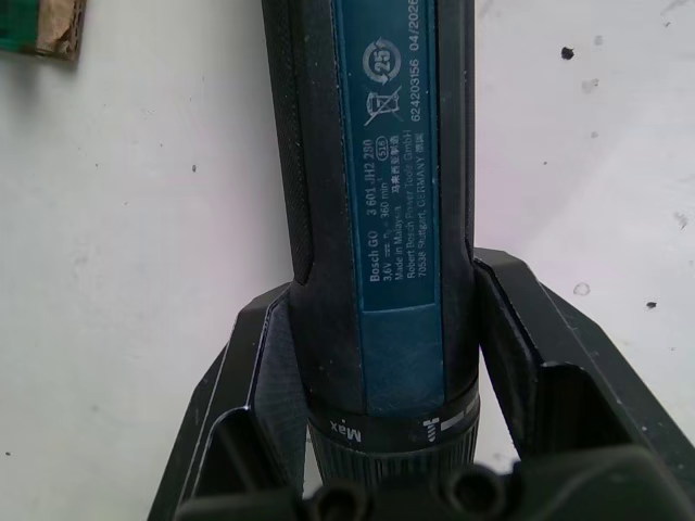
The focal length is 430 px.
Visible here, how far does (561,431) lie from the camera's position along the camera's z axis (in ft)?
0.207

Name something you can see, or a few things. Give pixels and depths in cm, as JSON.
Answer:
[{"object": "barrel", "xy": [380, 163], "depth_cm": 6.8}]

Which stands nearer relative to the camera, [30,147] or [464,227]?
[464,227]

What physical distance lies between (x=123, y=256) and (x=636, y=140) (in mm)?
130

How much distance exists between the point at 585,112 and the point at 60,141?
12.5cm

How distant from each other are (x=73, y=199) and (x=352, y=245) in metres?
0.080

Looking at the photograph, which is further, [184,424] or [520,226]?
[520,226]

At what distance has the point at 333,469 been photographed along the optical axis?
0.302 feet

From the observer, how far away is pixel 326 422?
0.088 metres

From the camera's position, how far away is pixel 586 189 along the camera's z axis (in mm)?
101

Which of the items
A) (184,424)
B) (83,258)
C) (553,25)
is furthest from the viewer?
(83,258)

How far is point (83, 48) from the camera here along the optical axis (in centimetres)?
9.5

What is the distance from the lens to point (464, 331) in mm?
80

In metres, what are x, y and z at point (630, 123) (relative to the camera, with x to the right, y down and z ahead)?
(0.065, -0.031, 0.096)

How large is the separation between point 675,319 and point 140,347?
0.145 metres

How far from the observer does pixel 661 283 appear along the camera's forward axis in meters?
0.108

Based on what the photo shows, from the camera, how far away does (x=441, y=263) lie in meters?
0.074

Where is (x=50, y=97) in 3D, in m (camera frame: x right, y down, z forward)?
(-0.071, -0.038, 0.099)
